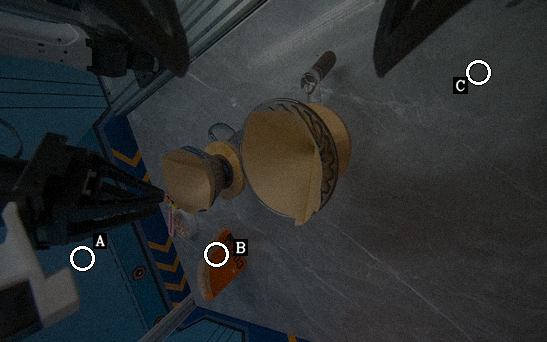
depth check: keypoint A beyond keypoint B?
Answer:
Yes
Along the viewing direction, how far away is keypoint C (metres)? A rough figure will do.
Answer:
0.24
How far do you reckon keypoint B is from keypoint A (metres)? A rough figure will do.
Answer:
0.44
